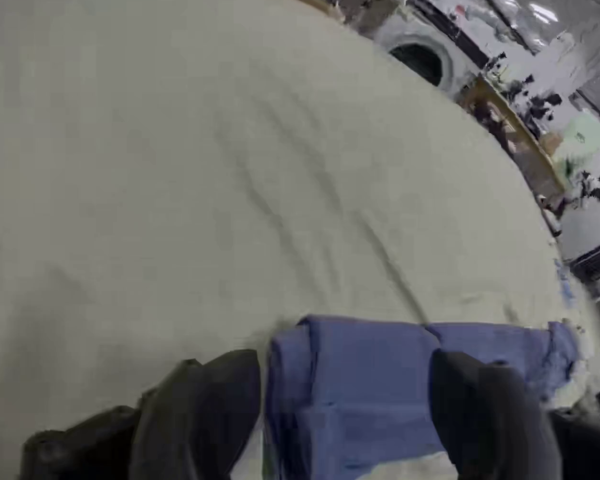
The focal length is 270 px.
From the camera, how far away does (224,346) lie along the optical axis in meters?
0.143

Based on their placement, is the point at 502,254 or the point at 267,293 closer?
the point at 267,293

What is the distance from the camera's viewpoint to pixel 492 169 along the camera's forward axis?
0.676 m

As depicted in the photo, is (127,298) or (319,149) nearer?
(127,298)

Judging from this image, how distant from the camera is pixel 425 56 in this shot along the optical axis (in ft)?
3.626

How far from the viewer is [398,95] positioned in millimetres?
497

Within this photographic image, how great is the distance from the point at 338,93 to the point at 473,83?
1411 mm

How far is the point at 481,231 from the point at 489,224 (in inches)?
2.82

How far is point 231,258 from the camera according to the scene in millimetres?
169

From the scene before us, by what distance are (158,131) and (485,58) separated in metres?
1.633

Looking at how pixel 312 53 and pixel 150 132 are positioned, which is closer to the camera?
pixel 150 132

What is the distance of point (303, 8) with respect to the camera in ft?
1.716

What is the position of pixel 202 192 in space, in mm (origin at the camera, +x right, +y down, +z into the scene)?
(-67, -31, 178)

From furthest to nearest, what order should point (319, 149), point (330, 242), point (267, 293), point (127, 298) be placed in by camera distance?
1. point (319, 149)
2. point (330, 242)
3. point (267, 293)
4. point (127, 298)

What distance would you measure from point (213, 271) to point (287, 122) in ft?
0.562

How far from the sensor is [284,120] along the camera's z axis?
257mm

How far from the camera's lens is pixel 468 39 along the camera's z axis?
37.15 inches

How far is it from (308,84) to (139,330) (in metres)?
0.330

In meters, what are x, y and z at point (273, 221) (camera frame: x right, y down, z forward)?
(-0.019, -0.013, 0.198)

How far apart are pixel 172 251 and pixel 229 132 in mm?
115

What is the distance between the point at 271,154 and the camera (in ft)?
0.742

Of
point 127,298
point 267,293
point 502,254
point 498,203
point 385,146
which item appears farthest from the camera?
point 498,203

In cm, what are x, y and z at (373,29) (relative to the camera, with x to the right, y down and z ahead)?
(32.2, -103.1, 103.0)
